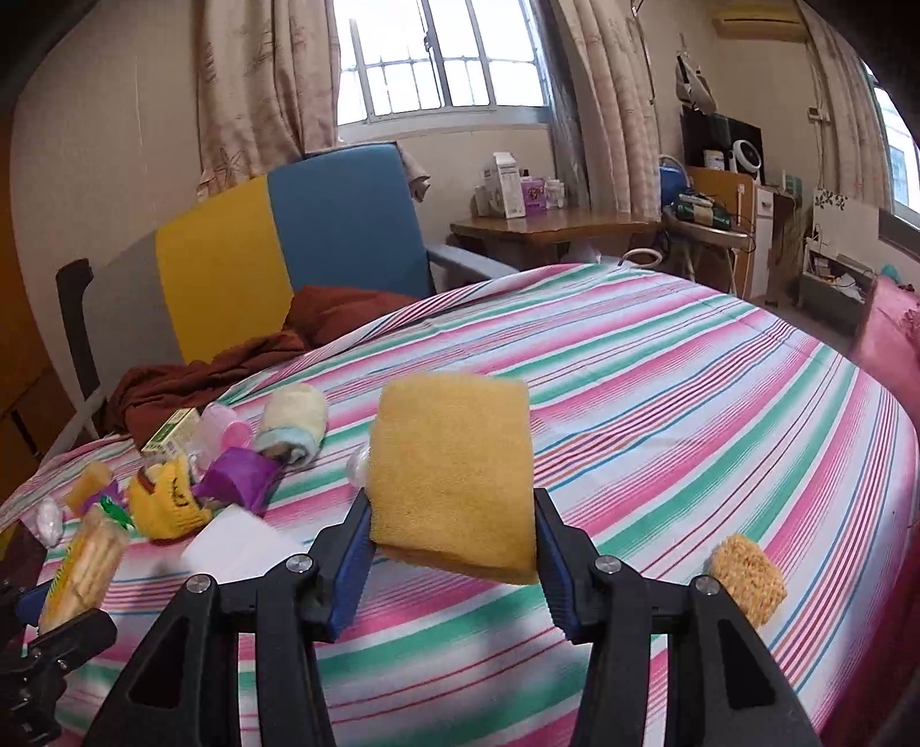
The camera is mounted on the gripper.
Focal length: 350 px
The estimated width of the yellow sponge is 2.1 in.
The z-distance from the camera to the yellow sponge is 4.3 in.
